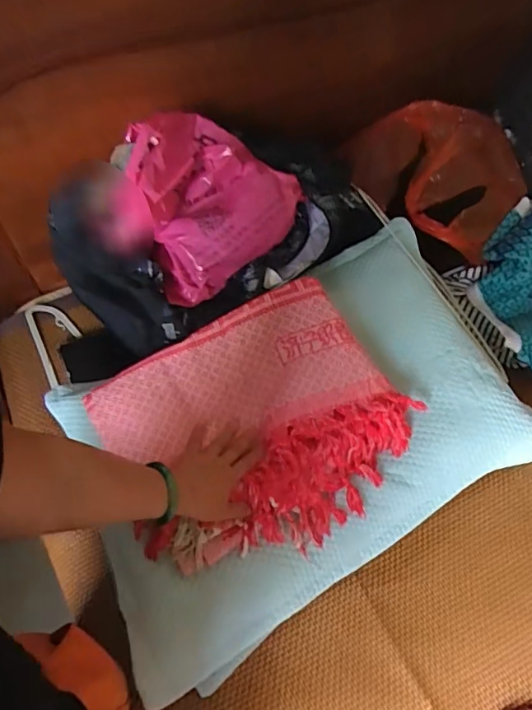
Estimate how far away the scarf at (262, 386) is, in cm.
74.3
